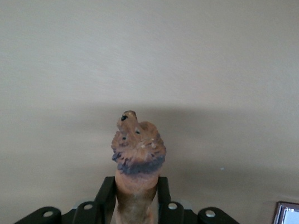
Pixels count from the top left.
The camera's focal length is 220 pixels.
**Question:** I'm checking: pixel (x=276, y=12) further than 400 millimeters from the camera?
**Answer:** no

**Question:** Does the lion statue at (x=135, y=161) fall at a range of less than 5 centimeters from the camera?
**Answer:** no

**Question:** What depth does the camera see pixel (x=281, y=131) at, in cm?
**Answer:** 24.7 centimeters

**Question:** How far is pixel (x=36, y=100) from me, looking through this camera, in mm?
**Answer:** 233 millimeters

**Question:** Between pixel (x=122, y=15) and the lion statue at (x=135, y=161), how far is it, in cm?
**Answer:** 16.8 centimeters

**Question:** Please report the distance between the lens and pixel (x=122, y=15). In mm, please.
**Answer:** 226 millimeters

